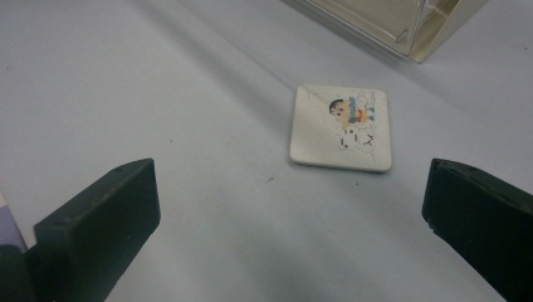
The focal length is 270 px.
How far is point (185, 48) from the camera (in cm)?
21.1
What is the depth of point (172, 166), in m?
0.165
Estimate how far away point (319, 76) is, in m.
0.191
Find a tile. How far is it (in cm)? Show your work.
Position in the image: (342, 130)
Edge pixels: (291, 123), (389, 131)
Apparent size = √((389 - 291)² + (131 - 123)²) = 98 px
Real size ≈ 5.9 cm
Depth = focal length · real size / apparent size = 270 · 5.9 / 98 = 16.3 cm
